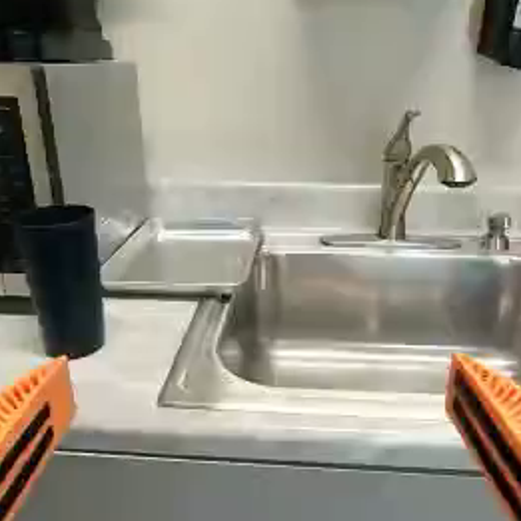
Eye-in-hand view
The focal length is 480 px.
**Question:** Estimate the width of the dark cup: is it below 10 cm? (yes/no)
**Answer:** Yes

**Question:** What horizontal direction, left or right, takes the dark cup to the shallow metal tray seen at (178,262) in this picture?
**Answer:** right

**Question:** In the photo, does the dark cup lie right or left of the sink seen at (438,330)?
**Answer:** left

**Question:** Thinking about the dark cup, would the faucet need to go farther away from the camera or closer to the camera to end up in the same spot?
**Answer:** closer

